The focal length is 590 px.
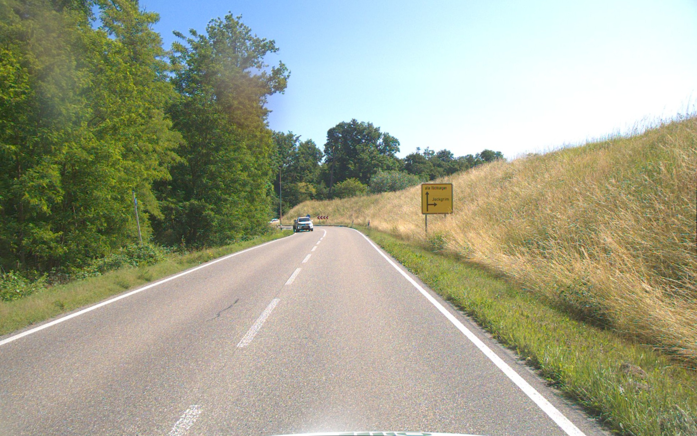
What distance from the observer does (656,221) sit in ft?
34.0

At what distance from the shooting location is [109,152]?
17452mm

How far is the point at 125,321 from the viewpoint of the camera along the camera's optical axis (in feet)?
27.4

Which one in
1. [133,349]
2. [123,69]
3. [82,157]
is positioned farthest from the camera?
[123,69]

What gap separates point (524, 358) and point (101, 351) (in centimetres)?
460

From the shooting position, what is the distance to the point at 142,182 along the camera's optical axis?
21945 millimetres

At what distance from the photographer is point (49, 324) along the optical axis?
8.03m

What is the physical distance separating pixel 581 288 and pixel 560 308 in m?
0.64

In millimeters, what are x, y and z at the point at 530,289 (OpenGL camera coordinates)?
(3544, -1440, -11762)

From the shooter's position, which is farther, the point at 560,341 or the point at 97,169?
the point at 97,169

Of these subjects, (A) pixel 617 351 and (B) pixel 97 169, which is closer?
(A) pixel 617 351

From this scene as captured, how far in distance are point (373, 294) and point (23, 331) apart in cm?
590

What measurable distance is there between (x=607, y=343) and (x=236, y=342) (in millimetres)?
4387

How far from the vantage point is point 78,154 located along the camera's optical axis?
17.3 m

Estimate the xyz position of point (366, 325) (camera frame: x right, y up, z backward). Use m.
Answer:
(0.17, -1.48, -8.21)

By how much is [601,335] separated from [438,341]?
2.15m

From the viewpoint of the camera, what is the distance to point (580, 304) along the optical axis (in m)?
9.86

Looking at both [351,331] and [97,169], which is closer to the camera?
[351,331]

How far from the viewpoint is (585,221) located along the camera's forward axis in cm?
1322

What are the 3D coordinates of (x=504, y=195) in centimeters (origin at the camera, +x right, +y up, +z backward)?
(632, 76, -2467)

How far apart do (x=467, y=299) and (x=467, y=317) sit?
0.88 meters

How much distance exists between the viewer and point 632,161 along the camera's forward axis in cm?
1692

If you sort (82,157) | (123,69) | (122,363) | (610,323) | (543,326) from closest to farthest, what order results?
(122,363), (543,326), (610,323), (82,157), (123,69)
